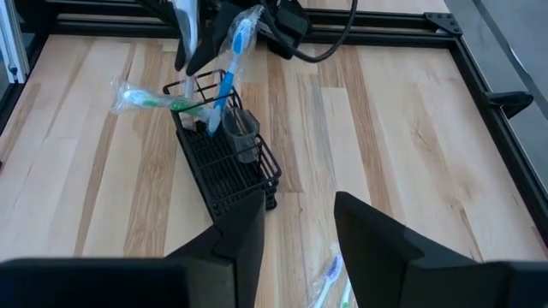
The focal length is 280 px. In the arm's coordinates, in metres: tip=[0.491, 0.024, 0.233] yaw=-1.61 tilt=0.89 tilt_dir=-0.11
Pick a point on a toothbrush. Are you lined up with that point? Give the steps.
Toothbrush: pixel (334, 270)
Where the gripper would land if lowered vertically: (265, 277)
Error right in the image ≈ 0.082 m
Error up in the image ≈ 0.008 m
Image right, in the arm's axes = (cos(yaw), sin(yaw)) = (cos(-1.61), sin(-1.61)) = (-0.039, -0.999)
Image up, in the arm's axes = (-sin(yaw), cos(yaw)) = (0.999, -0.039)
Move = error right × image right + error up × image up = 0.082 × (-0.039, -0.999) + 0.008 × (0.999, -0.039) = (0.005, -0.082) m
Target = tip + move = (0.491, 0.024) + (0.005, -0.082) = (0.496, -0.058) m
Length of the move = √(0.005² + (-0.082)²) = 0.082 m
Lined up (within 0.02 m)? 0.082 ≥ 0.02, so no
